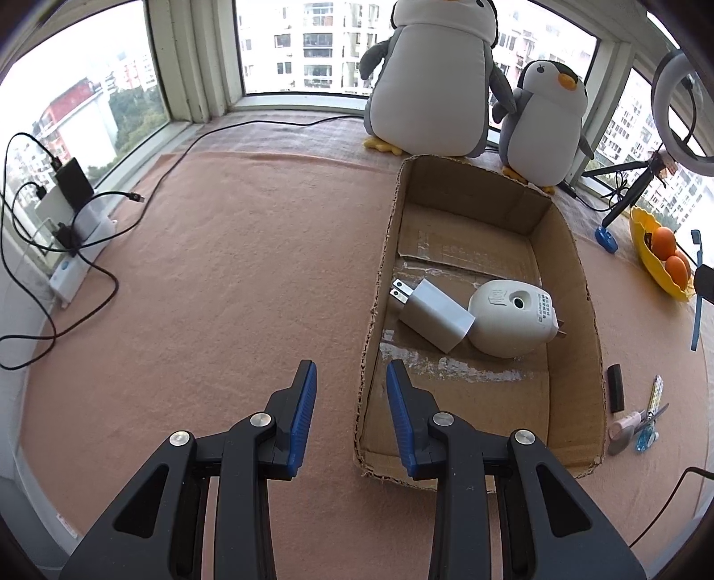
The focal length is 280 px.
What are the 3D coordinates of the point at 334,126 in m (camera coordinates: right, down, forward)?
(-0.028, -0.275, 0.382)

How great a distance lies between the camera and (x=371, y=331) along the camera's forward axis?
137 mm

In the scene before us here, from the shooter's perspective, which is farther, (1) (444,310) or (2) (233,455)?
(1) (444,310)

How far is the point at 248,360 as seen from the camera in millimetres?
189

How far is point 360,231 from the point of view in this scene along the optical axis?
258mm

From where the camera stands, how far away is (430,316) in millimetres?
173

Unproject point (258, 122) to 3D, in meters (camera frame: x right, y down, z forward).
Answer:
(-0.164, -0.305, 0.391)

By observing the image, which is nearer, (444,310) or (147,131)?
(444,310)

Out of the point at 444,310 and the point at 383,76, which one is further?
the point at 383,76

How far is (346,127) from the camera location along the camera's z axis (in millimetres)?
381

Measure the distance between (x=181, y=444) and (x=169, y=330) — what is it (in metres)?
0.171

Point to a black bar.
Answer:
[615,387]

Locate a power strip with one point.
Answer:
(74, 263)

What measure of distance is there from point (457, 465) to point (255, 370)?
161 millimetres

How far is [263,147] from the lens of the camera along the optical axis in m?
0.343

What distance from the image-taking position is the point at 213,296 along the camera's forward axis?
8.45 inches

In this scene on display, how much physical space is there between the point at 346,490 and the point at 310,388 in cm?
10.2

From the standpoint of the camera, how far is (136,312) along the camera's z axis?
201 millimetres

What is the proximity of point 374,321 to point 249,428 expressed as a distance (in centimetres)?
8.5
